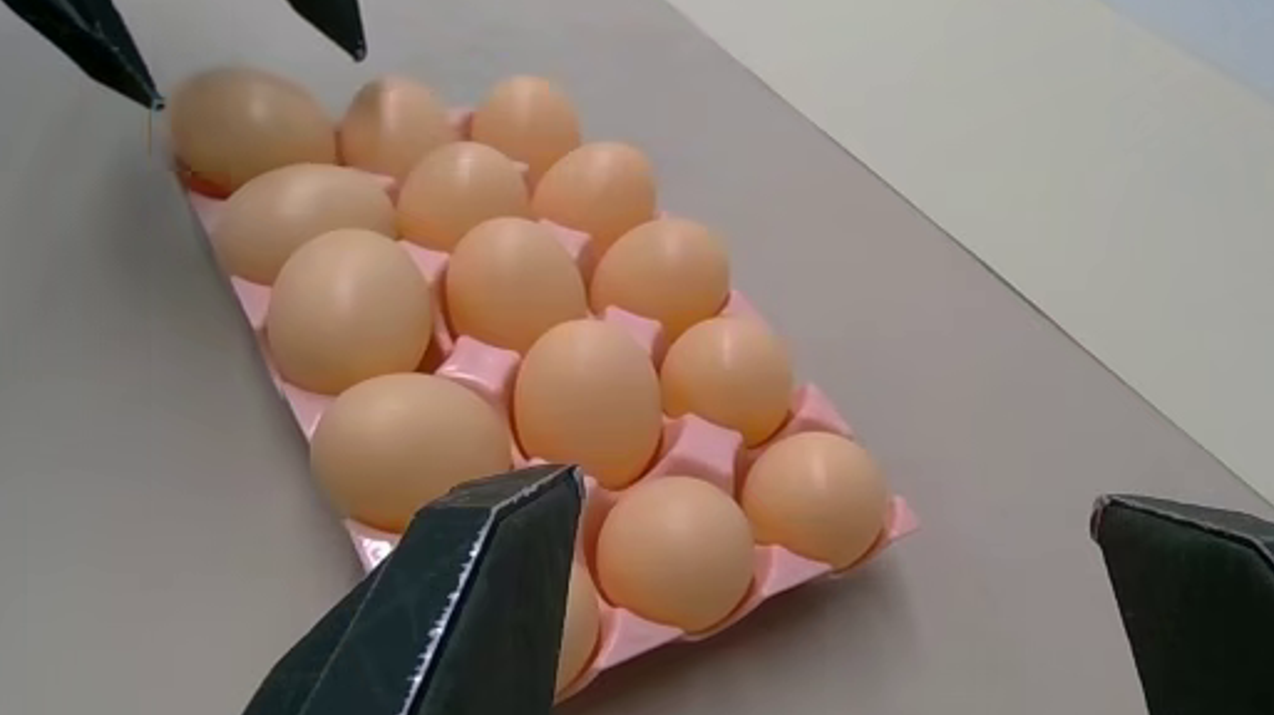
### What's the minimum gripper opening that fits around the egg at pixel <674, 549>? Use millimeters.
My estimate is 38 millimeters.

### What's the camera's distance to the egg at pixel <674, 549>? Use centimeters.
Close to 23.5 centimeters.

